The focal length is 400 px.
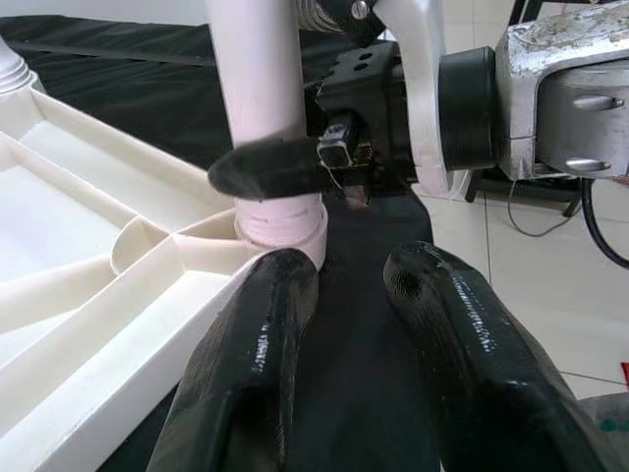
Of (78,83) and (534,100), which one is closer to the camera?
(534,100)

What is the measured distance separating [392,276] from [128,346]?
0.161 metres

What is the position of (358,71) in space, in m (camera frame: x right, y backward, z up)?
(0.013, -0.134, 0.055)

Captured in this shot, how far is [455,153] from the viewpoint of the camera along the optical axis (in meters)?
0.134

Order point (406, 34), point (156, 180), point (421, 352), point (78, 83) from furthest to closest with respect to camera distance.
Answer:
point (78, 83)
point (156, 180)
point (406, 34)
point (421, 352)

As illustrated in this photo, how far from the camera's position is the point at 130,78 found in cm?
45.3

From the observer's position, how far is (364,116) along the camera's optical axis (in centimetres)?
13.4

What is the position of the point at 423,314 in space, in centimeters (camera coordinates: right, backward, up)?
(2.0, -7.7, -1.5)

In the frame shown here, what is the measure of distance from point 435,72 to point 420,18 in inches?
0.76

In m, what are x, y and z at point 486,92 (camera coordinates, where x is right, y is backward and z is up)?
(0.052, -0.124, 0.045)

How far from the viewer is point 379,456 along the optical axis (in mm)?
173

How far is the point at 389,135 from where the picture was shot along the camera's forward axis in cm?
13.4

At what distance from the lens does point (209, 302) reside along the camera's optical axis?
8.27 inches

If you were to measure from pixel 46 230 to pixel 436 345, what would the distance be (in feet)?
0.915

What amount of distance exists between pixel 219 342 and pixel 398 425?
0.486 feet

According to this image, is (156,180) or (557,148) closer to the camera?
(557,148)

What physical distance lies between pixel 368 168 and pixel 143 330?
14.5 cm

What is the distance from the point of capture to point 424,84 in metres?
0.121

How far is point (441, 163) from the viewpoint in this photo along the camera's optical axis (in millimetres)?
135

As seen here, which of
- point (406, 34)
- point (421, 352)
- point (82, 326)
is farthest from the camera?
point (82, 326)

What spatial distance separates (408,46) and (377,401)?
0.497ft

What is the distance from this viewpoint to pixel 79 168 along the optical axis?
0.309 metres
